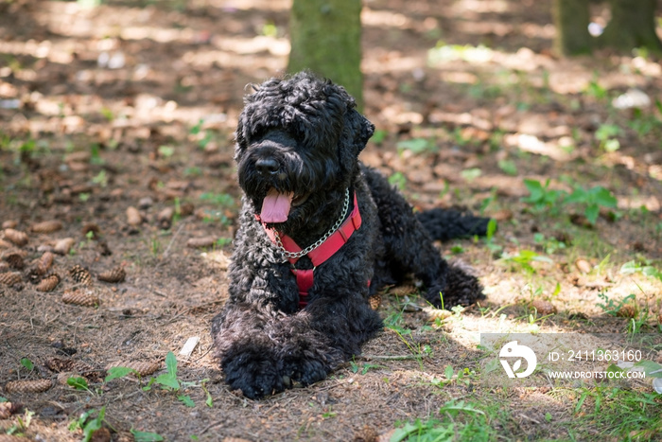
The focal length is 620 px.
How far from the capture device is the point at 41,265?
4.65 metres

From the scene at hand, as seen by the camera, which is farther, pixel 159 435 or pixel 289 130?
pixel 289 130

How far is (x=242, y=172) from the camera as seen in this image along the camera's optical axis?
12.1 feet

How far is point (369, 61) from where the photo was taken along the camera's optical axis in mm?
10195

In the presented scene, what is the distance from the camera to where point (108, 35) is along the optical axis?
10.4 metres

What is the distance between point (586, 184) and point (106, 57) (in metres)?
7.27

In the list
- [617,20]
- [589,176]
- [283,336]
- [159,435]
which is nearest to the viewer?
[159,435]

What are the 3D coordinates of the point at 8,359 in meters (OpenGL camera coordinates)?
(-1.93, -0.83, -3.69)

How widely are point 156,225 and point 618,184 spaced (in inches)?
188

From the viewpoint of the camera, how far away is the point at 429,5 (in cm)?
1370

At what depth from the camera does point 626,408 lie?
3.29 m

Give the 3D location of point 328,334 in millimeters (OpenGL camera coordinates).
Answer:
(-14, -695, -3766)

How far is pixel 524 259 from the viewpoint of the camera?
4.92 meters

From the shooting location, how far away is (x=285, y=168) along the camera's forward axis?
3578 millimetres

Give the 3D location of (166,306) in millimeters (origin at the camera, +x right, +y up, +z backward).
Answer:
(-1190, -617, -4461)

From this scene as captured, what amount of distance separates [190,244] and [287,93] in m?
2.01

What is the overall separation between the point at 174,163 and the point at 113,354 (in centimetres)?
334

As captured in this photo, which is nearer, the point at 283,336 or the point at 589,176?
the point at 283,336

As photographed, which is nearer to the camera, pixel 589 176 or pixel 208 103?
pixel 589 176

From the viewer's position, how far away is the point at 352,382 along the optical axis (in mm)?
3584

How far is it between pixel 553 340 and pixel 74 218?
4.21 m

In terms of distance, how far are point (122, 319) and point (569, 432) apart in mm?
2917

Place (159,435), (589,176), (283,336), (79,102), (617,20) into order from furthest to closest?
(617,20)
(79,102)
(589,176)
(283,336)
(159,435)
